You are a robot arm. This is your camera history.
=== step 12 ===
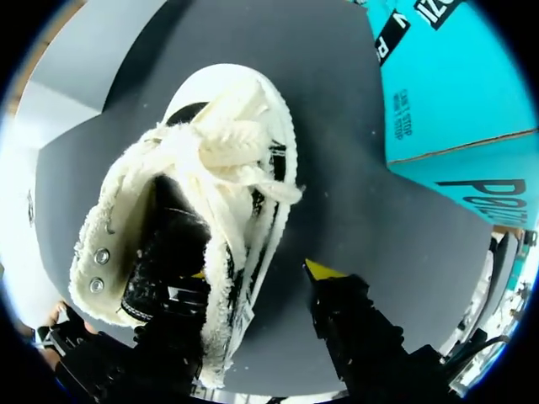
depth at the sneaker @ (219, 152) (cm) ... 6.1
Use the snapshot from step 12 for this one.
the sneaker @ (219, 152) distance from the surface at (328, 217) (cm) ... 10.7
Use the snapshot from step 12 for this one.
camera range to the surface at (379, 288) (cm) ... 14.1
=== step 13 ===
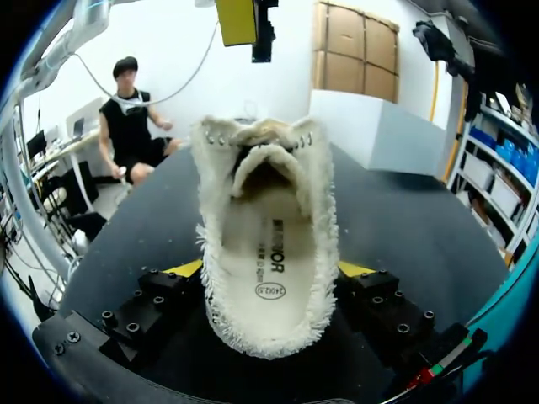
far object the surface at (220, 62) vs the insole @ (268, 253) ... surface at (220, 62)
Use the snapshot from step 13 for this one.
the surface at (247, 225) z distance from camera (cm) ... 13.2
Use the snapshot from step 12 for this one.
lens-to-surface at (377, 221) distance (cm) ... 13.9
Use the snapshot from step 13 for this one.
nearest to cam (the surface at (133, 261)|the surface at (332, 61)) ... surface at (133, 261)
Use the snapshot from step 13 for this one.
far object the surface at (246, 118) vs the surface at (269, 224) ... surface at (246, 118)
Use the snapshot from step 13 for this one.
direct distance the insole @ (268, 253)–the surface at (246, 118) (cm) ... 146.9
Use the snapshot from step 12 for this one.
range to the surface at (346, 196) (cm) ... 13.8
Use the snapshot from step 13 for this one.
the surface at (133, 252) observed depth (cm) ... 12.5
